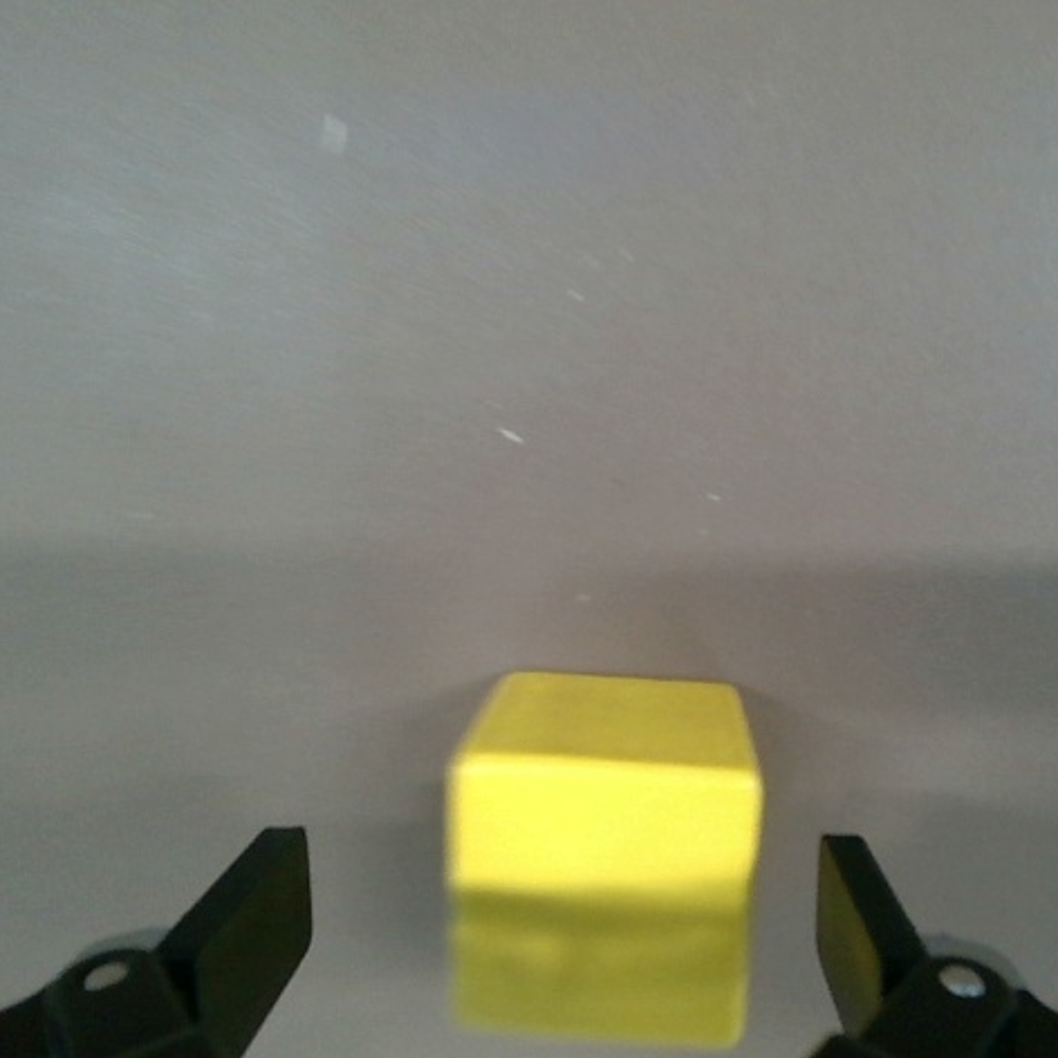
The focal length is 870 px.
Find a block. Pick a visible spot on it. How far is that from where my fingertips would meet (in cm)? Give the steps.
Where the fingertips would meet: at (571, 857), depth ≈ 16.4 cm
Block: at (604, 810), depth ≈ 13.5 cm
Ahead = object depth - fingertip depth = 13.5 - 16.4 = -2.9 cm
Right of the fingertips ≈ 0.7 cm
Down from the fingertips ≈ -1.8 cm
Straight-line distance = √(ahead² + right² + down²) = √((-2.9)² + 0.7² + (-1.8)²) = 3.5 cm
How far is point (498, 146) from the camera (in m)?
0.167
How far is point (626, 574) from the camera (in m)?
0.177
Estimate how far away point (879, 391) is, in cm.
17.0
